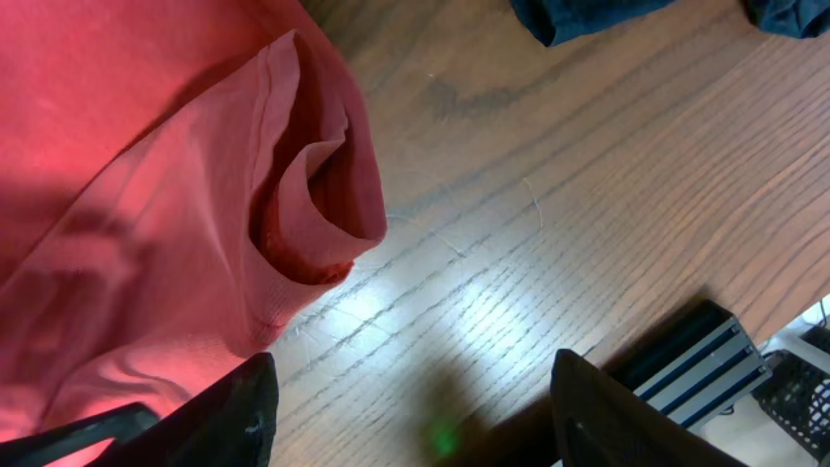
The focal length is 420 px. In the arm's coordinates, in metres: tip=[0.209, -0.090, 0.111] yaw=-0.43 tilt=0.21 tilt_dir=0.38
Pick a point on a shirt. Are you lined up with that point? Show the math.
Shirt: at (318, 182)
Spot straight below the gripper: (379, 246)
Offset right in the image ≈ -0.026 m
Offset up in the image ≈ 0.029 m
Image right, in the arm's axes = (cos(yaw), sin(yaw)) = (cos(-0.43), sin(-0.43)) = (0.909, -0.417)
Image up, in the arm's axes = (-sin(yaw), cos(yaw)) = (0.417, 0.909)
Move = offset right * image right + offset up * image up = -0.026 * (0.909, -0.417) + 0.029 * (0.417, 0.909) = (-0.012, 0.037) m
New position = tip + move = (0.209, -0.090) + (-0.012, 0.037) = (0.197, -0.053) m
Length of the move = sqrt((-0.012)^2 + 0.037^2) = 0.039 m
Lined up (within 0.02 m)? 0.039 >= 0.02, so no
